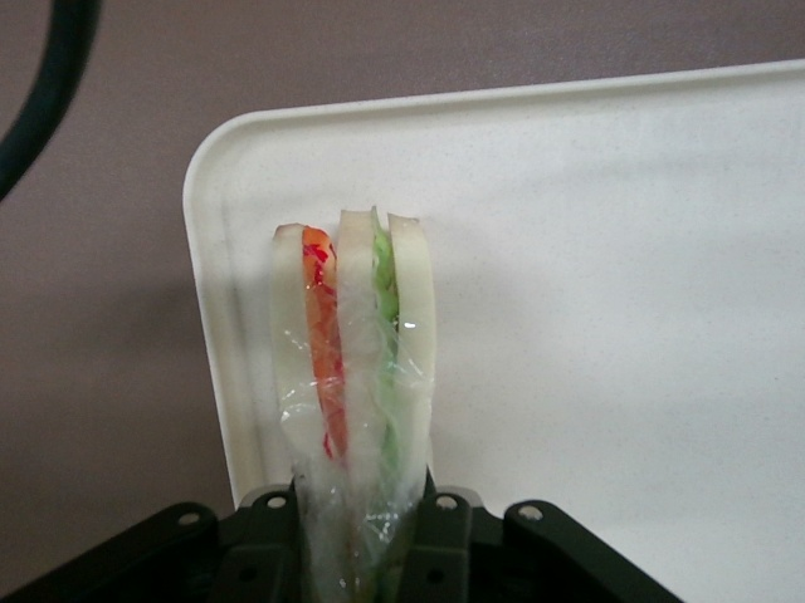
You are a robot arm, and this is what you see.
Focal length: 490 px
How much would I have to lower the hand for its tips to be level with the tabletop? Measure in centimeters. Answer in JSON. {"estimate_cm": 4.9}
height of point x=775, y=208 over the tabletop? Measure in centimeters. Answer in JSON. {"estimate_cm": 0.0}
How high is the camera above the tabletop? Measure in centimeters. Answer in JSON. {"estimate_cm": 19.8}
